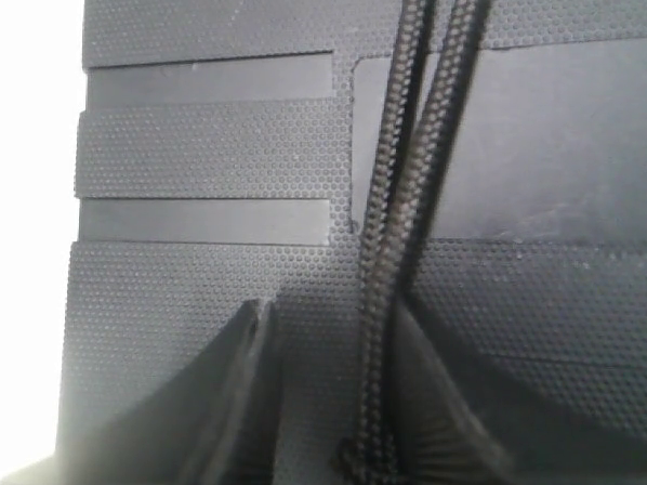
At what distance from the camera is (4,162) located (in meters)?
0.15

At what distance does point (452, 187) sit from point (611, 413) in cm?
5.4

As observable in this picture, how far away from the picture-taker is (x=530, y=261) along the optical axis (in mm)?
111

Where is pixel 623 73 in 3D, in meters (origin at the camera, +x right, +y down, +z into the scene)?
(0.061, -0.034, 0.107)

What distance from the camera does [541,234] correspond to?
11.0cm

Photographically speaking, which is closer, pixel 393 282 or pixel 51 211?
pixel 393 282

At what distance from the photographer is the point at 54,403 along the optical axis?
14.3 cm

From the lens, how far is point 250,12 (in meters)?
0.13

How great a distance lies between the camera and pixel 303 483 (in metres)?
0.12

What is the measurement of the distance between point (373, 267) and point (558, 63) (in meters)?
0.06

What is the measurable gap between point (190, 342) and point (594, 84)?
107 millimetres

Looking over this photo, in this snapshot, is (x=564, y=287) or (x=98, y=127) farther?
(x=98, y=127)

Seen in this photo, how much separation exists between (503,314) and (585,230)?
24mm

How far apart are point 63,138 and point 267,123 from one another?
0.06 meters

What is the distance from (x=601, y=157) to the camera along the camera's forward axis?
4.23 inches

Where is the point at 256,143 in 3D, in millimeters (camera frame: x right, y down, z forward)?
(-16, -24, 127)

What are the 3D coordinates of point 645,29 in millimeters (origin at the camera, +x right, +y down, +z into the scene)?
(64, -42, 105)

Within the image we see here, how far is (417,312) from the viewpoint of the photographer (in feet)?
0.35

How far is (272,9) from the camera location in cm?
12.7

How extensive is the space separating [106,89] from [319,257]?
7.4 cm

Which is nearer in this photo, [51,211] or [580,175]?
[580,175]
